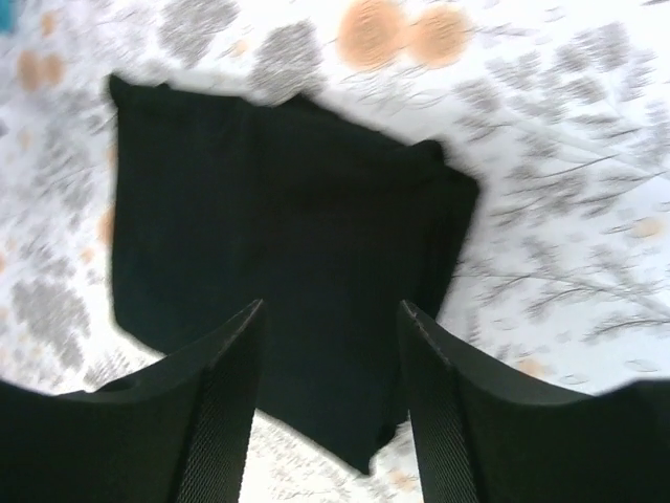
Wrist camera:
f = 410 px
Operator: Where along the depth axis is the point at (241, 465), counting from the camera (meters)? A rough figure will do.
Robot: 0.10m.
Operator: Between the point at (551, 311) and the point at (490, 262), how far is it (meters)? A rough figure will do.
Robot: 0.04m.
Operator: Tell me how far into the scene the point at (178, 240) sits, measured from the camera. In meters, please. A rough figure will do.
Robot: 0.32m.
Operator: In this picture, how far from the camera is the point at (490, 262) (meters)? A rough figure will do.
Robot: 0.23m.
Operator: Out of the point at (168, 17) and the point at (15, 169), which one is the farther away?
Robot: The point at (15, 169).
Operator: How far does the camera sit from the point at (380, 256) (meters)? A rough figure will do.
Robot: 0.25m.
